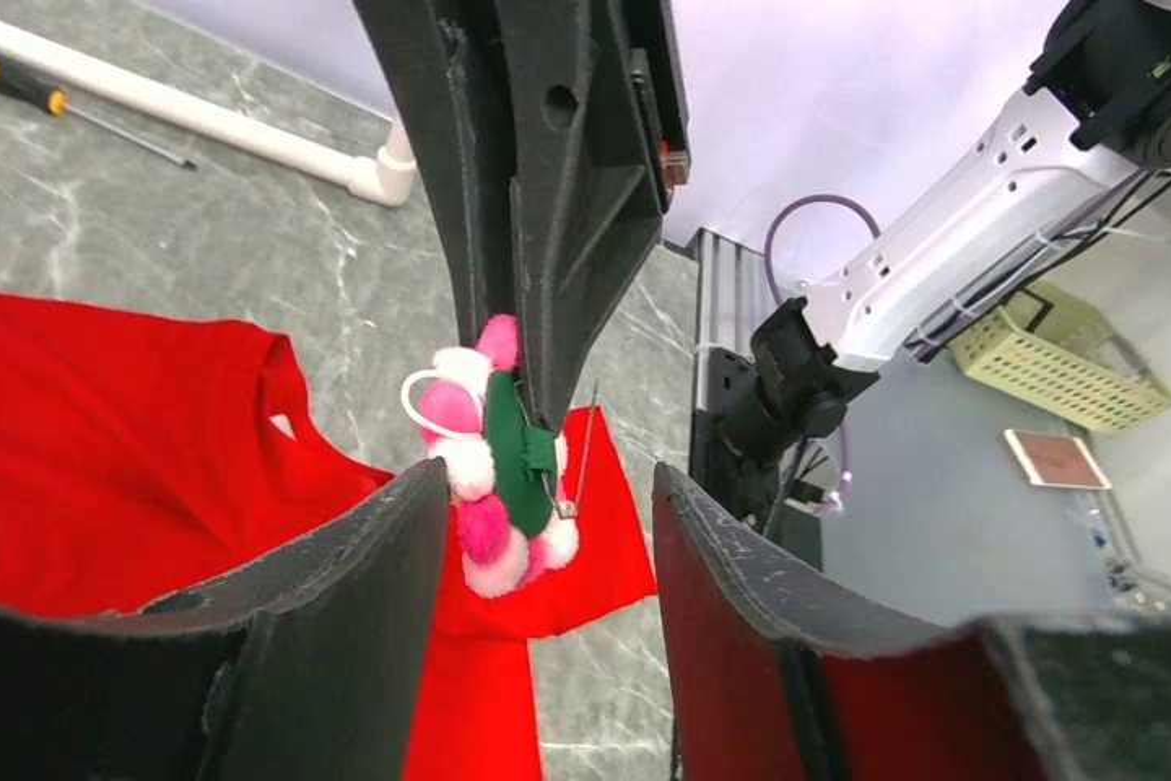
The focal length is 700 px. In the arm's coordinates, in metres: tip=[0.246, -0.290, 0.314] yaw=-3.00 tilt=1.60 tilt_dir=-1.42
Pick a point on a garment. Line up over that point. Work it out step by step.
Garment: at (111, 459)
Spot straight below the gripper: (521, 518)
Offset right in the picture ≈ -0.169 m
Offset up in the picture ≈ 0.144 m
Picture right, in the arm's axes = (cos(yaw), sin(yaw)) = (cos(-3.00), sin(-3.00)) = (-0.990, -0.141)
Picture up, in the arm's axes = (-sin(yaw), cos(yaw)) = (0.141, -0.990)
Move = offset right * picture right + offset up * picture up = -0.169 * (-0.990, -0.141) + 0.144 * (0.141, -0.990) = (0.188, -0.119) m
Goal = tip + move = (0.246, -0.290) + (0.188, -0.119) = (0.434, -0.409) m
Length of the move = sqrt(0.188^2 + (-0.119)^2) = 0.222 m
Already lined up (within 0.02 m)? 0.222 >= 0.02, so no
